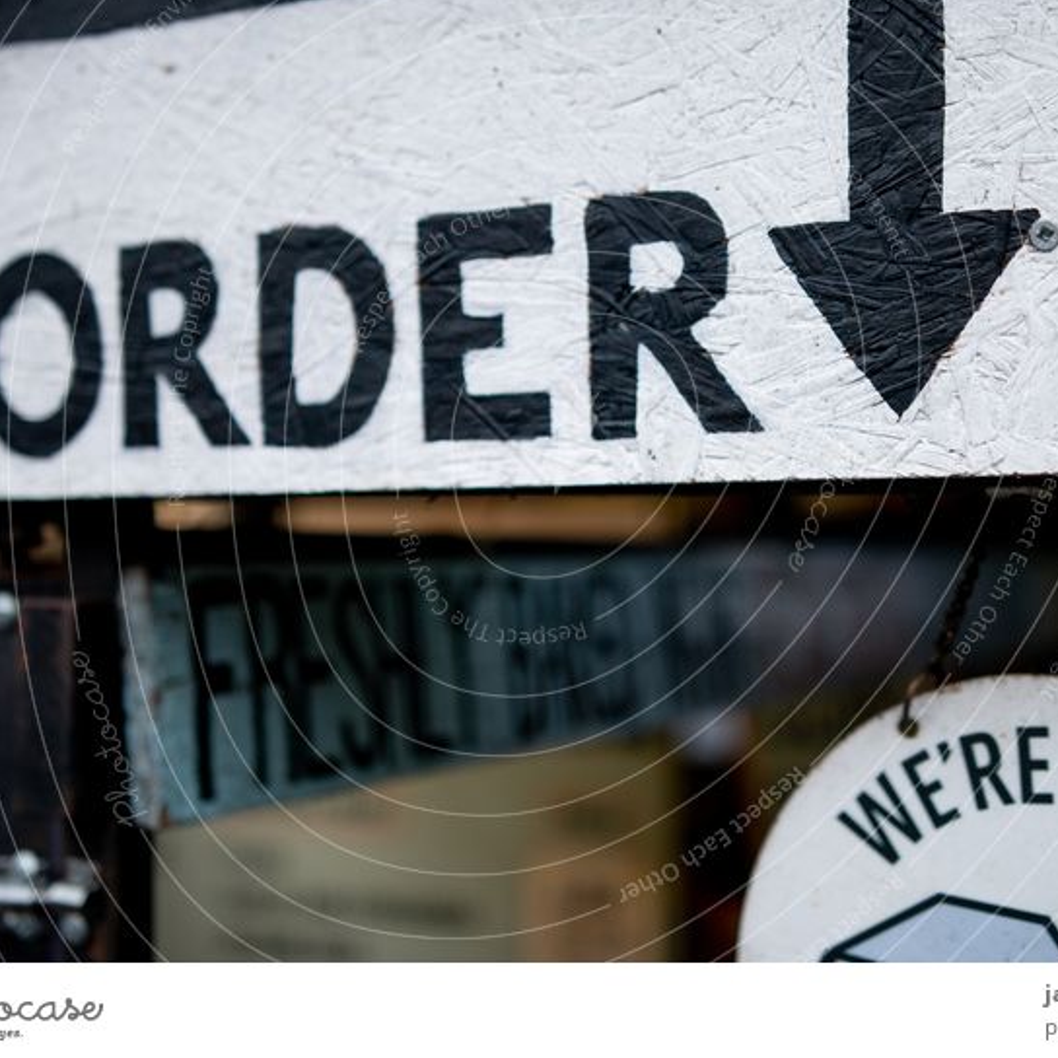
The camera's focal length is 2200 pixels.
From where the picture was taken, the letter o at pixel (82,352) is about 811 millimetres away.
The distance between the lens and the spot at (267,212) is 786 millimetres.
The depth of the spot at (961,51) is 704 millimetres.
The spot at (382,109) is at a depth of 775 millimetres.
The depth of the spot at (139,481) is 798 millimetres.
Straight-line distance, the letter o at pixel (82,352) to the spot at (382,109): 145 millimetres.
